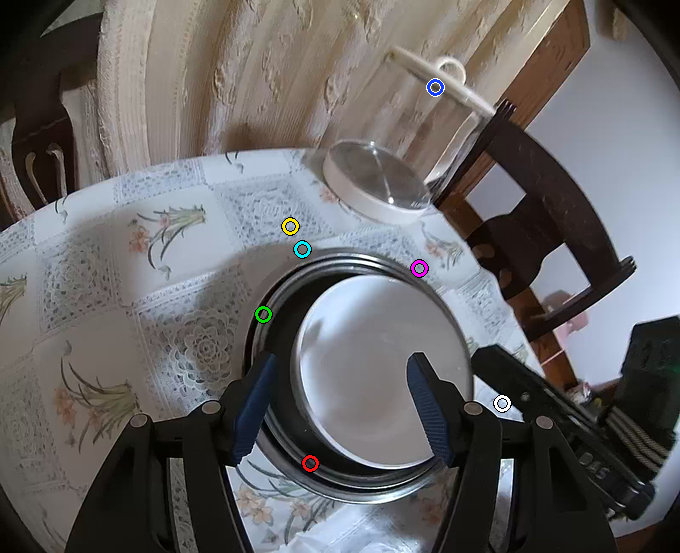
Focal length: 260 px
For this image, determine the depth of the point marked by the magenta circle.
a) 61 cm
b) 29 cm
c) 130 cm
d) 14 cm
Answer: b
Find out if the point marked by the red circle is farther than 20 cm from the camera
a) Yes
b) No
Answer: b
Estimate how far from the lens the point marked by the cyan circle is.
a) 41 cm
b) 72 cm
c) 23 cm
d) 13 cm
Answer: c
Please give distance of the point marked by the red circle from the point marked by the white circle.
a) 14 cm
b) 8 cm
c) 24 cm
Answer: c
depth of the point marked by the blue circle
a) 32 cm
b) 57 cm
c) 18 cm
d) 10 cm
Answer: c
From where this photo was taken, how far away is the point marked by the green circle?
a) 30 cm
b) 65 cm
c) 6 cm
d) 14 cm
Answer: d
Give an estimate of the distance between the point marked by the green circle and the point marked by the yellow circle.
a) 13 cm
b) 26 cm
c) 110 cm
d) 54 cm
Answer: a
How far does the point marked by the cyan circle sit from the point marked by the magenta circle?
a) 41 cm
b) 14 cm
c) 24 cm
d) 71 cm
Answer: b
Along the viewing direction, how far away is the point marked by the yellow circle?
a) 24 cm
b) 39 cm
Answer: a
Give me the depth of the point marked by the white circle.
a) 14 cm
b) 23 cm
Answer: b
